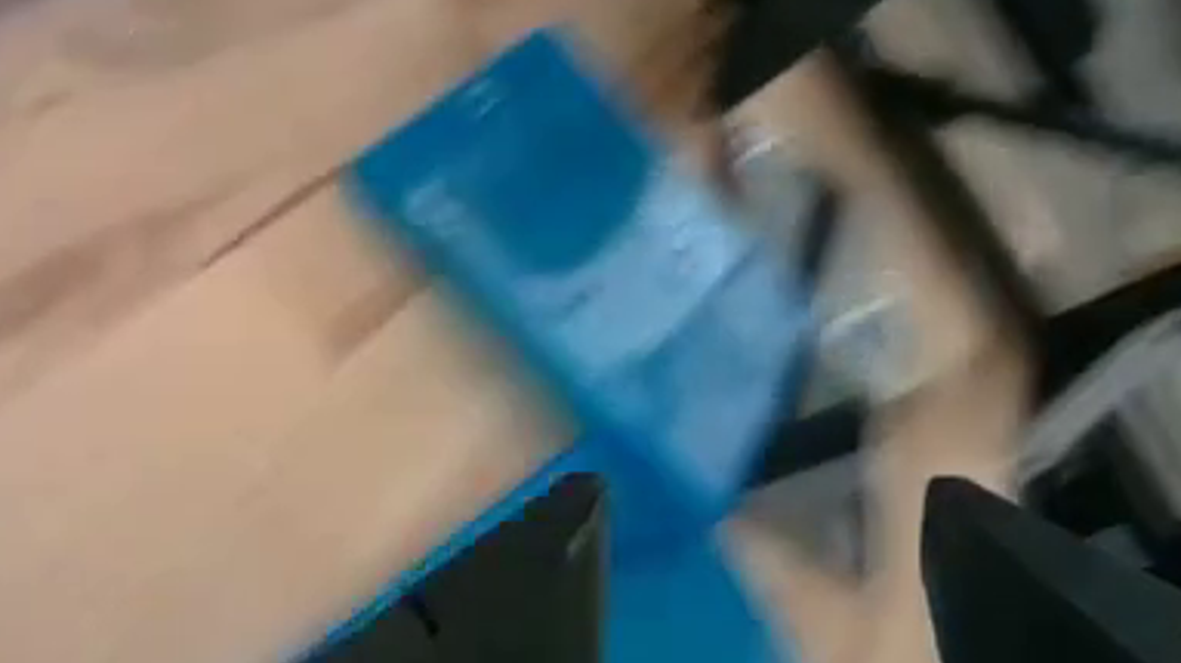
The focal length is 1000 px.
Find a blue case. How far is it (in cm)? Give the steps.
Location: (615, 291)
Endpoints: (465, 84), (745, 471)
Span in the image = √((745 - 465)² + (471 - 84)²) = 478 px
Physical span ≈ 18.4 cm
Distance = focal length × physical span / span in the image = 1000 × 18.4 / 478 = 38.5 cm
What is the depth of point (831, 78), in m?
0.669
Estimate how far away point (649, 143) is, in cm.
43.6
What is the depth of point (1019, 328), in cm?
72.1
